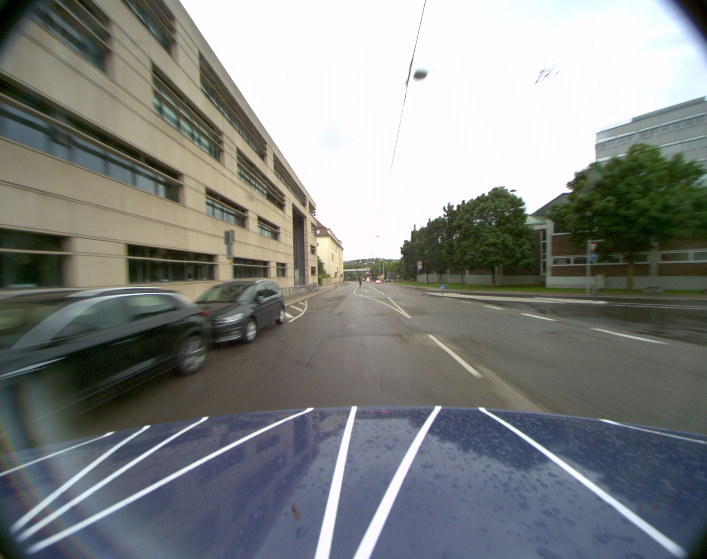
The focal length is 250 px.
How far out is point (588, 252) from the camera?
20.6 meters

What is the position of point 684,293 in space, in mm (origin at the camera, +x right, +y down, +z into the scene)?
(26373, 925, 19885)

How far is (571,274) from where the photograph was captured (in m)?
25.5

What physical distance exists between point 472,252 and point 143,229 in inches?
1177

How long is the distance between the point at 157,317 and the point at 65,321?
117cm

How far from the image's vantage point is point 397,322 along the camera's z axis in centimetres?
1099

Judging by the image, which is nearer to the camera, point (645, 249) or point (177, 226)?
point (177, 226)

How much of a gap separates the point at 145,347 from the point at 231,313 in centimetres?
287

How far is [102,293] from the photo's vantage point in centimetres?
923

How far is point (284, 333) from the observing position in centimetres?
827

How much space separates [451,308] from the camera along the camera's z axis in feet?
51.3

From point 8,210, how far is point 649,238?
3295cm

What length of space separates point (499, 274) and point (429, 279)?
25.2 m

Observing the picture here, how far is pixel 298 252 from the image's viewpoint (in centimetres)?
4674

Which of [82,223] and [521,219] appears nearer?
[82,223]

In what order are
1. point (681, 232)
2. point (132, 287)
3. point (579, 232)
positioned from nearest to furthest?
1. point (132, 287)
2. point (681, 232)
3. point (579, 232)

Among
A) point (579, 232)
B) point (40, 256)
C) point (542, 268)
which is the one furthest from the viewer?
point (542, 268)

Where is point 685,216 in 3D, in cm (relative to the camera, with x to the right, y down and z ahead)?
(2072, -408, 1555)

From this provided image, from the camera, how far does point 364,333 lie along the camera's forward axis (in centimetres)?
895

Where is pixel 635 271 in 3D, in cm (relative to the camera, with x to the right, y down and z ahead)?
(2520, -98, 2233)

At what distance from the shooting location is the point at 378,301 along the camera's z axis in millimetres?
21030

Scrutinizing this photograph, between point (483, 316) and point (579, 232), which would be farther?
point (579, 232)

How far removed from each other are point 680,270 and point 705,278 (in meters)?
1.43
